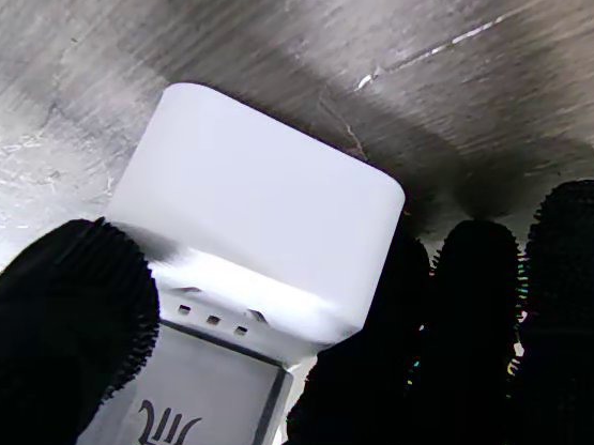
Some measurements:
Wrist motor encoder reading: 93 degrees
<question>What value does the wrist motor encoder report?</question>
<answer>93 degrees</answer>
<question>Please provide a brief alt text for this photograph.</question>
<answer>White object with rounded corners and black ribbed fingers</answer>
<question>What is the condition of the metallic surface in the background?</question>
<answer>The metallic surface is visibly scratched.</answer>
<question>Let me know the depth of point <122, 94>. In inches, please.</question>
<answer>4</answer>
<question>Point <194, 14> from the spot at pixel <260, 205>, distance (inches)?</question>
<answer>1</answer>
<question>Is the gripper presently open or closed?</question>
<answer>Closed around an object</answer>
